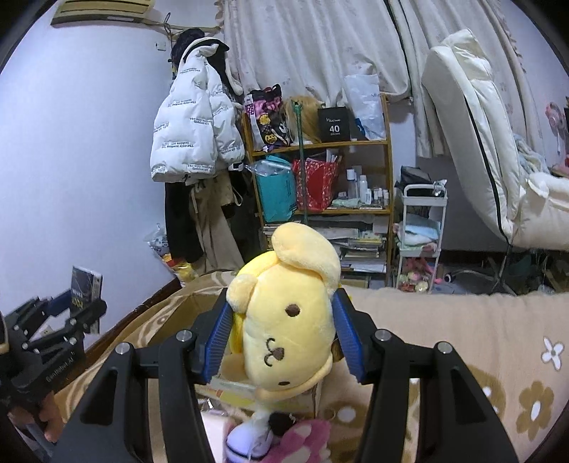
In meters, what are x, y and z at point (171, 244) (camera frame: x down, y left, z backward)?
(0.046, 0.615, -1.093)

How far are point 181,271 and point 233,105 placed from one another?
3.163ft

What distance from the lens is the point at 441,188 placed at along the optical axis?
27.01 inches

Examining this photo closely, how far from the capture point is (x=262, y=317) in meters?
0.098

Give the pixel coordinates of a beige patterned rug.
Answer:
(462, 331)

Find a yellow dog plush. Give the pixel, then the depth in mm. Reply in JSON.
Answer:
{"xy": [288, 321], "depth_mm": 98}

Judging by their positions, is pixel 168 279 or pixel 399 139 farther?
pixel 168 279

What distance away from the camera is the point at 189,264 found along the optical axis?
3.851ft

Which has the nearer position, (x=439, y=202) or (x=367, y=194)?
(x=439, y=202)

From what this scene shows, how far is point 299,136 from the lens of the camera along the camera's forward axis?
3.083 ft

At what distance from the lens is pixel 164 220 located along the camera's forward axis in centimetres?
122.9

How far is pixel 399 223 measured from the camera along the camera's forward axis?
0.913m

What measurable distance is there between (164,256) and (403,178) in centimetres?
127.9

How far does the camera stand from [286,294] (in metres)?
0.101

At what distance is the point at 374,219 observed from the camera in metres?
1.068

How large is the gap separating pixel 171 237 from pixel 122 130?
2.354 feet

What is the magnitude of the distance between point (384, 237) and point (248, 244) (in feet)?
2.547

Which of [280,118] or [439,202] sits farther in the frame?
[280,118]

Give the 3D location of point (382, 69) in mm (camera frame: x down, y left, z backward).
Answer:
(-839, -499, -779)
